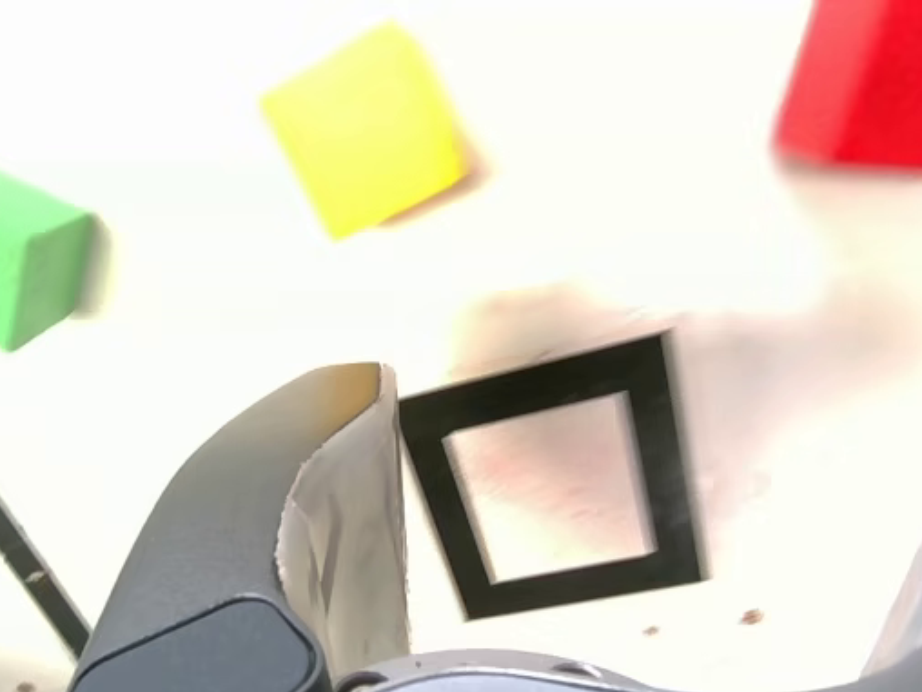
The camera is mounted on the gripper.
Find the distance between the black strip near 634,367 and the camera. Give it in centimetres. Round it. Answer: Estimated at 24 cm.
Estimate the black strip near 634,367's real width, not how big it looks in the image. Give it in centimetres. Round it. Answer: About 9 cm.
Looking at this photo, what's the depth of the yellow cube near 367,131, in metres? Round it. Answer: Maybe 0.17 m.
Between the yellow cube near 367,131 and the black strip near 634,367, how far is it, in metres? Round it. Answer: About 0.12 m.
